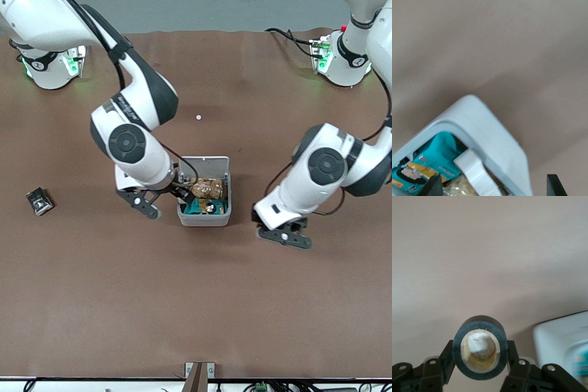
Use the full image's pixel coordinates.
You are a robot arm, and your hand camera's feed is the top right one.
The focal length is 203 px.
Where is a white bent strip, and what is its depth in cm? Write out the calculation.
Location: (476, 181)
Edges: (470, 184), (487, 173)
Apparent size = sqrt((487 - 470)^2 + (184 - 173)^2) = 20 px
Real size ≈ 1.8 cm
Distance = focal length * real size / apparent size = 203 * 1.8 / 20 = 18.3 cm
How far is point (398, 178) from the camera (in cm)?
21.9
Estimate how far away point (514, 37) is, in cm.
26.0
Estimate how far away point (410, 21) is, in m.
0.258
